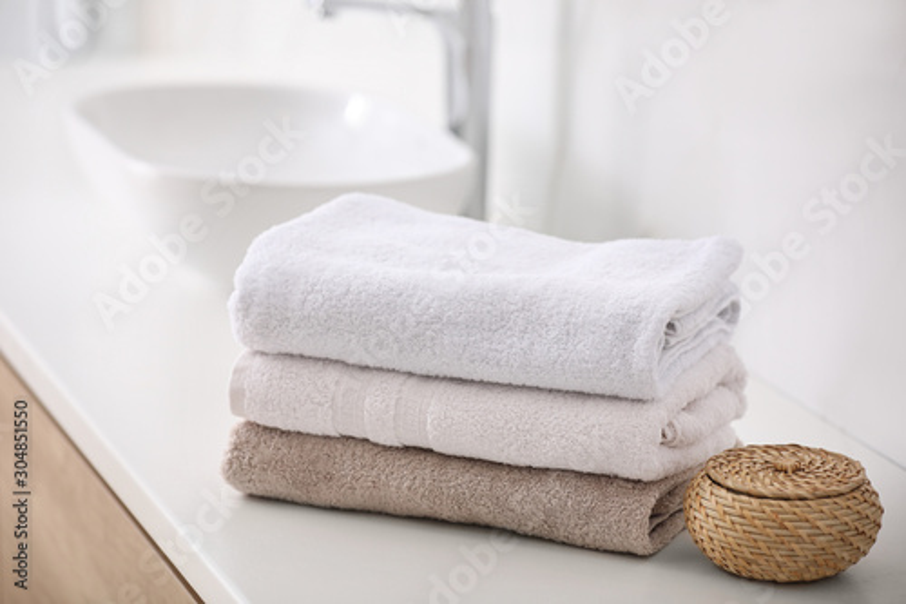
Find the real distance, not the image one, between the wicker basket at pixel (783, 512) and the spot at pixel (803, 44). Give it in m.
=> 0.43
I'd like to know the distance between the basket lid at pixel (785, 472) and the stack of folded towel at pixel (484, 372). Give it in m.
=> 0.19
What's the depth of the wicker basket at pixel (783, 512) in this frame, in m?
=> 1.07
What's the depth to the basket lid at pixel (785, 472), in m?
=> 1.10
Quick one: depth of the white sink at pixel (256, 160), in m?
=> 1.92
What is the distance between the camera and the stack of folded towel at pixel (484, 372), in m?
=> 1.14
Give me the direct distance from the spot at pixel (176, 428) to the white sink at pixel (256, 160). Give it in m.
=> 0.64
